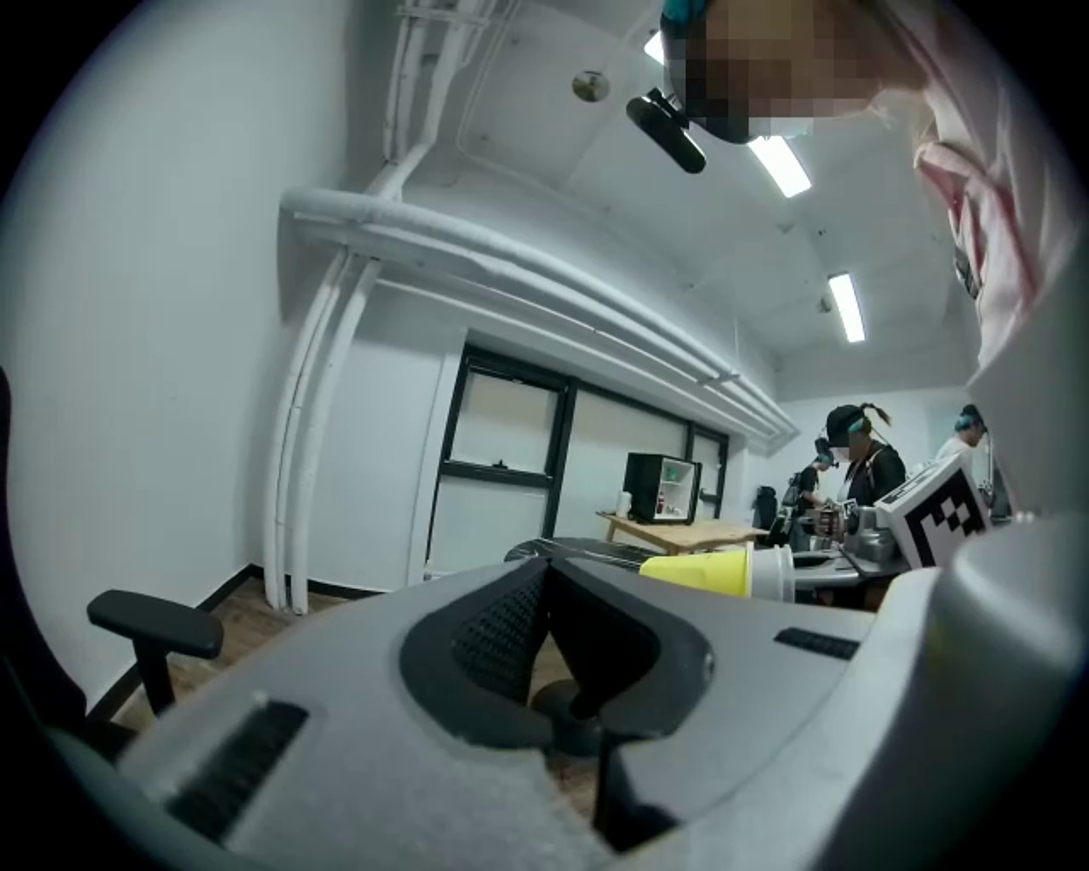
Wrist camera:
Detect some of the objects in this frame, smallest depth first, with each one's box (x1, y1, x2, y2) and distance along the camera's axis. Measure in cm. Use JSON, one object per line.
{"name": "wooden table", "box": [597, 512, 766, 555], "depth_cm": 143.2}
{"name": "black cabinet", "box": [624, 453, 701, 524], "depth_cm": 165.8}
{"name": "black backpack", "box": [754, 487, 778, 529], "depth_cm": 294.5}

